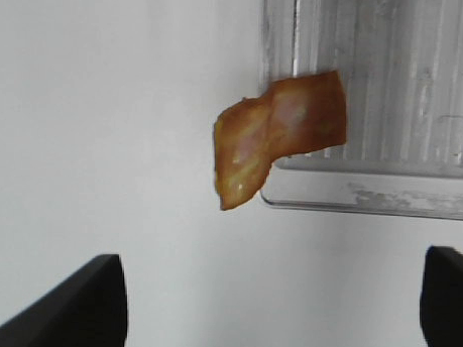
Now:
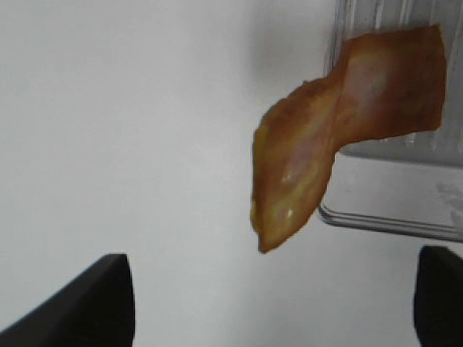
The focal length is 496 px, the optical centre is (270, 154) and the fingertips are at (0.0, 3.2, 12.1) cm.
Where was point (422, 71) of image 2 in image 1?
[329, 103]
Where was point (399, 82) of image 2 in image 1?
[315, 111]
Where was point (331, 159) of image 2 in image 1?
[268, 160]
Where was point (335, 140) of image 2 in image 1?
[270, 146]
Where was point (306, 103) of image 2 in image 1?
[245, 112]
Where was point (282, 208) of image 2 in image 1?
[235, 181]
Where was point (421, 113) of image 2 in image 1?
[332, 132]
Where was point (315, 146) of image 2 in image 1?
[254, 143]
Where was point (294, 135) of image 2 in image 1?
[239, 132]
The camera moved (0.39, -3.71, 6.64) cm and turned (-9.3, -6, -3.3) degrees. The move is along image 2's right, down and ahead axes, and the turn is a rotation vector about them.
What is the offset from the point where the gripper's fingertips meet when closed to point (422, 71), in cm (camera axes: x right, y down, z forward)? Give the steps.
Same point in image 1: (329, 103)
Lens distortion: small
Without the rotation = (329, 103) rotated by (9.3, 6, 3.3) degrees = (391, 23)
Shift in y = 23 - 71 = -48 px
Pixels from centre = 23 - 154 = -131 px
Depth = (focal length · move down - pixels from centre · move ahead) / shift = (496 · (-3.71) - (-131) · 6.64) / (-48) = (-1840.16 - (-869.84)) / (-48) = -970.32 / (-48) = 20.2 cm
Right of the camera = (x - centre x) · depth / focal length = (422 - 270) · 20.2 / 496 = 6.2 cm
Down from the camera = (y - centre y) · depth / focal length = (71 - 154) · 20.2 / 496 = -3.4 cm
From the fingertips = (right, down, depth) - fingertips = (6.2, -3.4, 20.2) - (0.0, 3.2, 12.1) = (6.2, -6.6, 8.1) cm
Between the fingers? no
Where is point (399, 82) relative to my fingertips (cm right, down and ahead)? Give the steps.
Same point in image 1: (315, 111)
Lens distortion: small
Without the rotation = (315, 111) rotated by (9.3, 6, 3.3) degrees = (375, 31)
Shift in y = 31 - 82 = -51 px
Pixels from centre = 31 - 154 = -123 px
Depth = (focal length · move down - pixels from centre · move ahead) / shift = (496 · (-3.71) - (-123) · 6.64) / (-51) = (-1840.16 - (-816.72)) / (-51) = -1023.44 / (-51) = 20.1 cm
Right of the camera = (x - centre x) · depth / focal length = (399 - 270) · 20.1 / 496 = 5.2 cm
Down from the camera = (y - centre y) · depth / focal length = (82 - 154) · 20.1 / 496 = -2.9 cm
From the fingertips = (right, down, depth) - fingertips = (5.2, -2.9, 20.1) - (0.0, 3.2, 12.1) = (5.2, -6.1, 8.0) cm
Between the fingers? no
